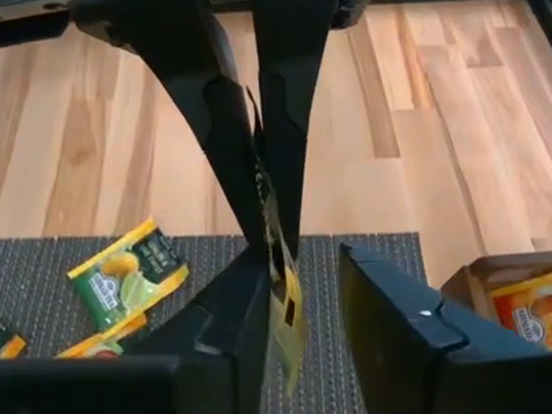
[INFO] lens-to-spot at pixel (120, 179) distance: 15.3 inches
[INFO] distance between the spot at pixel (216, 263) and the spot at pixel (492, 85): 12.5 inches
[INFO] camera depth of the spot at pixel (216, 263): 13.9 inches
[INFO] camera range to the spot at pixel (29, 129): 16.3 inches
